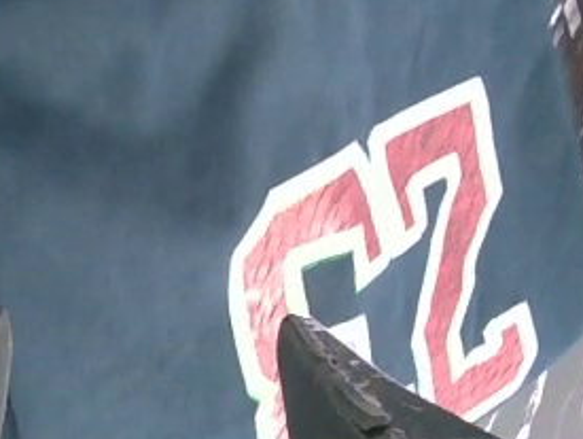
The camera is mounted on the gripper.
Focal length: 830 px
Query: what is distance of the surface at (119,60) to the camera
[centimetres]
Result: The range from the camera to the surface at (119,60) is 19.4 centimetres.
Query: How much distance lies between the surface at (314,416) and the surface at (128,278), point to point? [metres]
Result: The straight-line distance between the surface at (314,416) and the surface at (128,278) is 0.096 metres.
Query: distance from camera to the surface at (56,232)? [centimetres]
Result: From the lens, the surface at (56,232) is about 19.3 centimetres away.
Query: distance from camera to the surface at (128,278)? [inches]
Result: The estimated depth of the surface at (128,278) from the camera is 8.1 inches.
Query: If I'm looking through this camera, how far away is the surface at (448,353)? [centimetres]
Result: The depth of the surface at (448,353) is 29.0 centimetres.
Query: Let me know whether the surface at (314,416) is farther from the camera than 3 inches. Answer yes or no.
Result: Yes.
